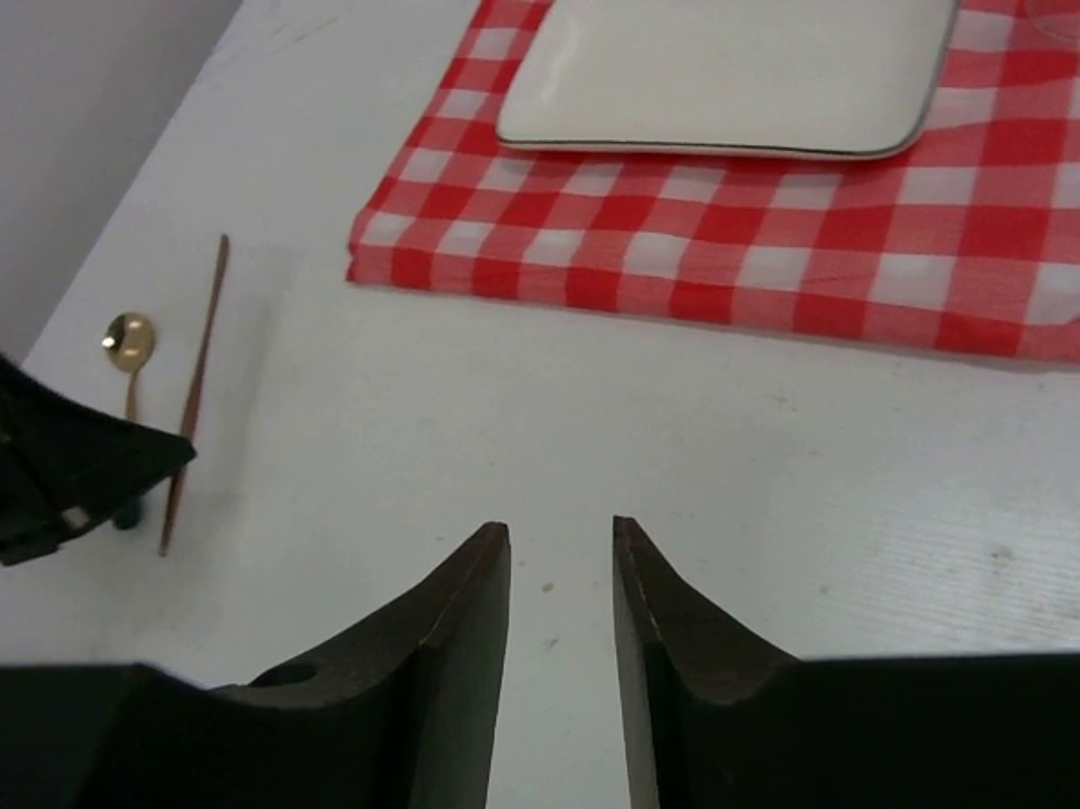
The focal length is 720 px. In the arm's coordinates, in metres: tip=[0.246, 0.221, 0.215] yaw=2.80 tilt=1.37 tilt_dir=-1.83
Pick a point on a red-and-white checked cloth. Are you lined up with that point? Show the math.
Red-and-white checked cloth: pixel (1004, 237)
Where the gripper would land if lowered straight down: (731, 678)
Gap right in the picture: about 0.145 m
Gap up in the picture: about 0.174 m
Picture right, in the arm's axes = (cos(yaw), sin(yaw)) = (cos(2.80), sin(2.80)) = (-0.942, 0.335)
Picture up, in the arm's axes = (-sin(yaw), cos(yaw)) = (-0.335, -0.942)
Move = gap right * picture right + gap up * picture up = 0.145 * (-0.942, 0.335) + 0.174 * (-0.335, -0.942) = (-0.195, -0.115) m
New position = tip + move = (0.246, 0.221) + (-0.195, -0.115) = (0.051, 0.106) m
Length of the move = sqrt((-0.195)^2 + (-0.115)^2) = 0.226 m
Lined up (within 0.02 m)? 0.226 >= 0.02, so no
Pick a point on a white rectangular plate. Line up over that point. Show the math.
White rectangular plate: pixel (710, 77)
Where the gripper would land if lowered straight down: (731, 678)
Gap right in the picture: about 0.026 m (as if seen from straight overhead; perspective puts the point's pixel left of the landing spot)
Gap up in the picture: about 0.352 m
Picture right, in the arm's axes = (cos(yaw), sin(yaw)) = (cos(2.80), sin(2.80)) = (-0.942, 0.335)
Picture up, in the arm's axes = (-sin(yaw), cos(yaw)) = (-0.335, -0.942)
Move = gap right * picture right + gap up * picture up = 0.026 * (-0.942, 0.335) + 0.352 * (-0.335, -0.942) = (-0.142, -0.323) m
New position = tip + move = (0.246, 0.221) + (-0.142, -0.323) = (0.104, -0.102) m
Length of the move = sqrt((-0.142)^2 + (-0.323)^2) = 0.353 m
Lined up to begin with (within 0.02 m)? 0.353 >= 0.02, so no
